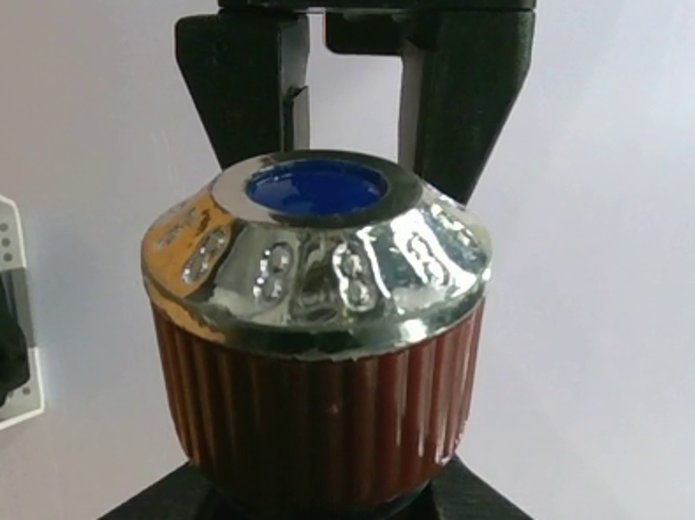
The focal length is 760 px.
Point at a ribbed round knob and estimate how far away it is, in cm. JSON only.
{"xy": [319, 264], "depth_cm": 7.3}
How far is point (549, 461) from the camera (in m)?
0.829
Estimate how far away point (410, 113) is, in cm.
17.4
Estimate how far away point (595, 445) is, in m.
0.837
